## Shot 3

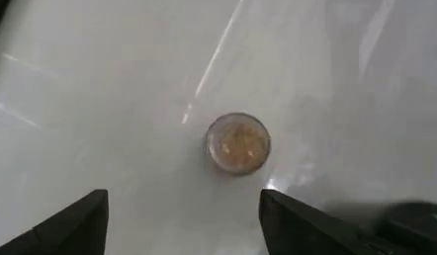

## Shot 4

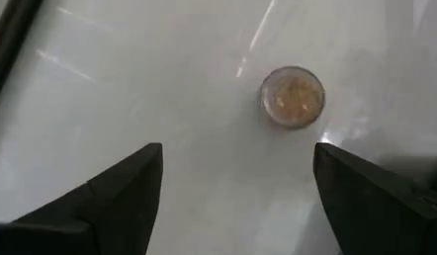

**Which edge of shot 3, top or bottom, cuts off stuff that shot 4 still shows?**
bottom

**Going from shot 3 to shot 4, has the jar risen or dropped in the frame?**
risen

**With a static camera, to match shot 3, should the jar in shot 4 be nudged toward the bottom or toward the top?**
toward the bottom

